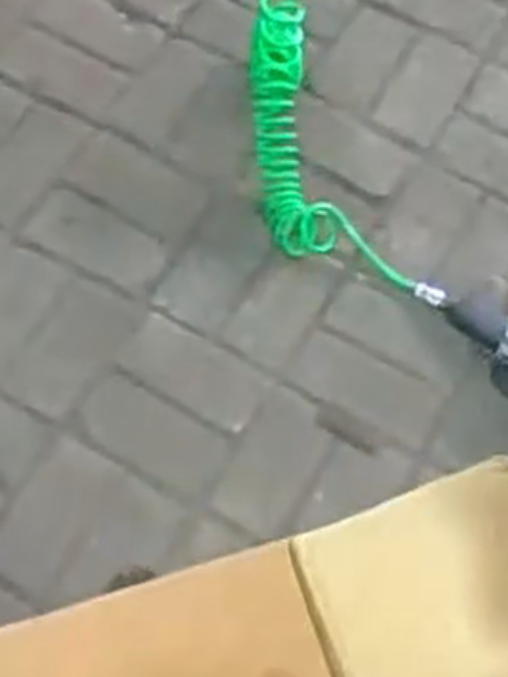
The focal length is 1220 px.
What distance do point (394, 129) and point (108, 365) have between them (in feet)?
1.867

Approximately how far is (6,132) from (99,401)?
0.463m

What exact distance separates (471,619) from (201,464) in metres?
1.286

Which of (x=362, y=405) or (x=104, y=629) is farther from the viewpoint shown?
(x=362, y=405)

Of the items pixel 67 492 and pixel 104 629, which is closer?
pixel 104 629

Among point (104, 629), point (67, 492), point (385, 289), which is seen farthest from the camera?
point (385, 289)

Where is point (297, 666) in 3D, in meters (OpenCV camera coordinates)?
(0.012, 0.094, 0.346)

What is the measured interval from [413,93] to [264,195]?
0.297m

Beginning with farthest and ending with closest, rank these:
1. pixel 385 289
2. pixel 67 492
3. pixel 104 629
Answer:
pixel 385 289, pixel 67 492, pixel 104 629

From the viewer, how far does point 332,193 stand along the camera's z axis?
1.785 m

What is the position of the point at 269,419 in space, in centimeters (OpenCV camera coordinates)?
(2.0, 11.0, 164.8)

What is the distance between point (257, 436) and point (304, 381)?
0.343ft

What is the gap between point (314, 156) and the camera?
176.5cm

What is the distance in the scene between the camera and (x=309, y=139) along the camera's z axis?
1.753 metres

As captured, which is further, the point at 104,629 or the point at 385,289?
the point at 385,289

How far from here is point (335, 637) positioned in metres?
0.351

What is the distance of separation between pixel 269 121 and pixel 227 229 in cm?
16.4

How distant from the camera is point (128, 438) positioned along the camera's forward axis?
63.33 inches

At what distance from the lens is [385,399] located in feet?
5.493

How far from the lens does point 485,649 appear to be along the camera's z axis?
0.339m

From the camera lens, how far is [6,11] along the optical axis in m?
1.892

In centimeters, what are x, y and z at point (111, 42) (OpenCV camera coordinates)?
(-22.2, -45.8, 191.5)

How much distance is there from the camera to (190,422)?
5.339 feet
